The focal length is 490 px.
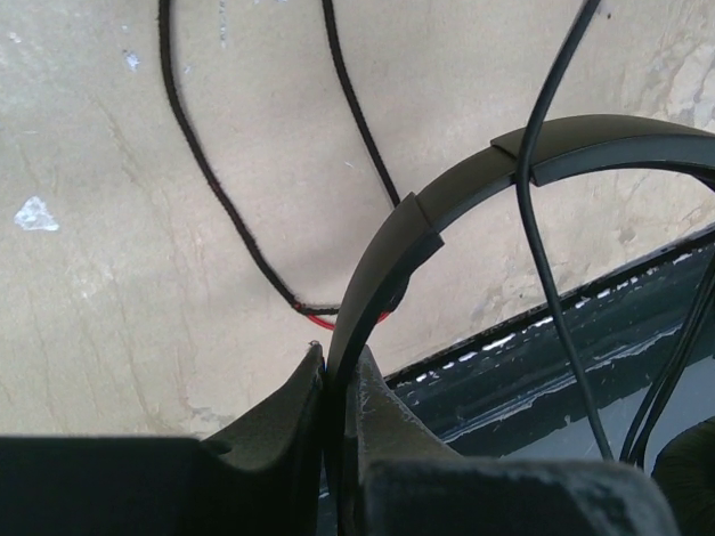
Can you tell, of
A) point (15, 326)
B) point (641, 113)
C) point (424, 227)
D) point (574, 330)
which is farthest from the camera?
point (574, 330)

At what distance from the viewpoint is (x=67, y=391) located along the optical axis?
27.2 cm

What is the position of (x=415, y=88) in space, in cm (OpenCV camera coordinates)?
(3.0, -9.3, 25.5)

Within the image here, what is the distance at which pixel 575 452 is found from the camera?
0.415 meters

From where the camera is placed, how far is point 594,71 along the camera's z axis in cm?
27.9

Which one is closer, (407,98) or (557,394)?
(407,98)

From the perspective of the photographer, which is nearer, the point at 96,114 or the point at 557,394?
the point at 96,114

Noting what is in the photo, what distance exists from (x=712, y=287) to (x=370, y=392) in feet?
0.343

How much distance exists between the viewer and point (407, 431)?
8.6cm

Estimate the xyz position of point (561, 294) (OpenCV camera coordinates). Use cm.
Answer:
(14.6, 1.9, 34.6)

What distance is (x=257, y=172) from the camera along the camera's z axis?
0.823 ft

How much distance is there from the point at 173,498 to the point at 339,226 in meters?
0.240

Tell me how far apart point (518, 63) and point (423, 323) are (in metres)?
0.164

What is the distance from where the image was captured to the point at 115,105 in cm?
22.1

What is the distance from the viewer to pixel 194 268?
0.863 ft

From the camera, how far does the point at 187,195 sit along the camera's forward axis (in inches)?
9.70

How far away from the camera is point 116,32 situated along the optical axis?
21.0cm

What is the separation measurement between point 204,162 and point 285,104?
0.048m

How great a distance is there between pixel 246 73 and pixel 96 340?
0.527ft

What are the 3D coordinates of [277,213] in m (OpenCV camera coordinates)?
(-0.042, -0.029, 0.263)

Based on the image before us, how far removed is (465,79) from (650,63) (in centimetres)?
12.2

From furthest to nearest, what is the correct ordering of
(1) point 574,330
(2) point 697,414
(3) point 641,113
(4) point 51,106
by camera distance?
(2) point 697,414, (1) point 574,330, (3) point 641,113, (4) point 51,106

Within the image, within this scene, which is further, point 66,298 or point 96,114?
point 66,298
